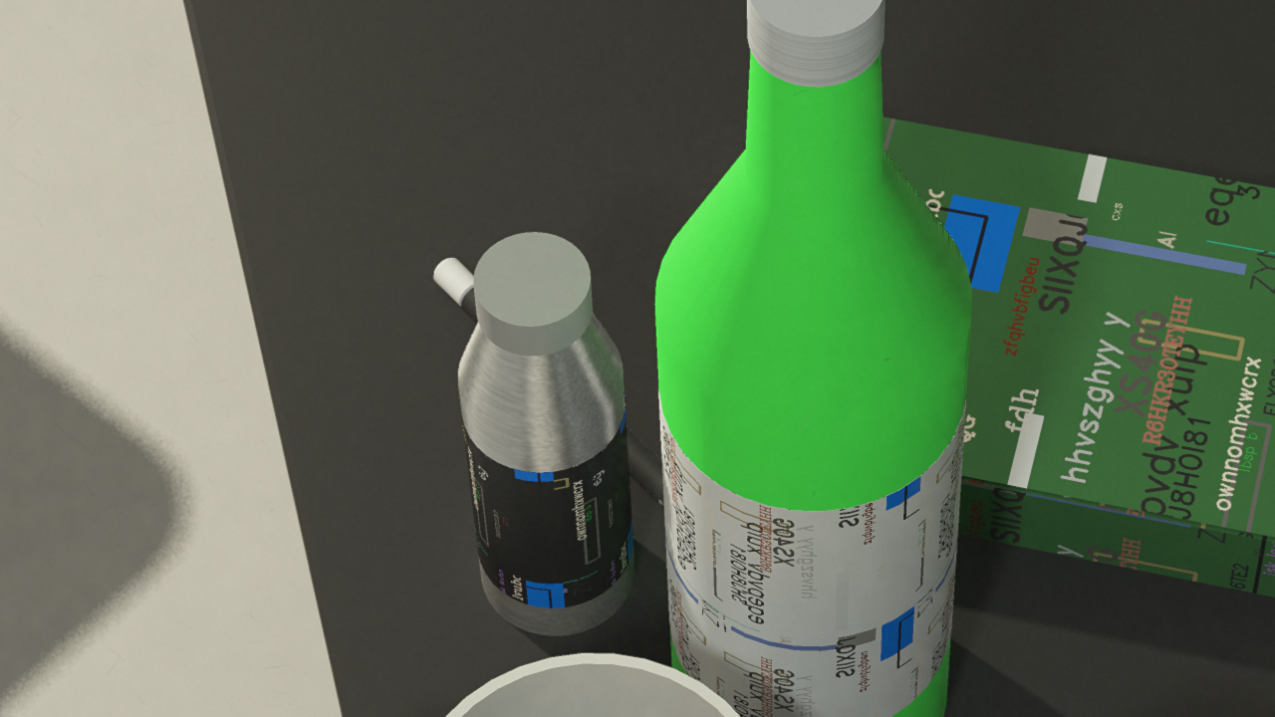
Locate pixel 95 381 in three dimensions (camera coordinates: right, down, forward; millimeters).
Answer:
(-309, 13, 2254)

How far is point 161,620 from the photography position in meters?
2.161

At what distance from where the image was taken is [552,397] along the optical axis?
1.027 metres

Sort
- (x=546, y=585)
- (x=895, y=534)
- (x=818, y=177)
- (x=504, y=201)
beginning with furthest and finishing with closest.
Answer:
(x=504, y=201) > (x=546, y=585) > (x=895, y=534) > (x=818, y=177)

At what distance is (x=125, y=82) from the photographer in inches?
93.71

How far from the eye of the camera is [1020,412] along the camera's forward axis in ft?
3.670

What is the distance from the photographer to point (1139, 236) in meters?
1.153

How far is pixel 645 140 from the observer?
1216 millimetres

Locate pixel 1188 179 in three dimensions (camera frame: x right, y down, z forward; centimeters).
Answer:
(16.2, -5.3, 116.4)

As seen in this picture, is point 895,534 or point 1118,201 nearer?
point 895,534

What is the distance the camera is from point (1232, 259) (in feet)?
3.763

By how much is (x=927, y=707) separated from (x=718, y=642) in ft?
0.241

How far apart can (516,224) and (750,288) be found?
11.52 inches

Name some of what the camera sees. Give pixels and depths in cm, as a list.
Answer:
- bottle (546, 440): 103.5 cm

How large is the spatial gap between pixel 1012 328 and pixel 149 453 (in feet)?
3.790

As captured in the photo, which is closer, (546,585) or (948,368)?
(948,368)

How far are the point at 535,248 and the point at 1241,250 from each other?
0.788 ft

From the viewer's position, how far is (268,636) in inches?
84.75
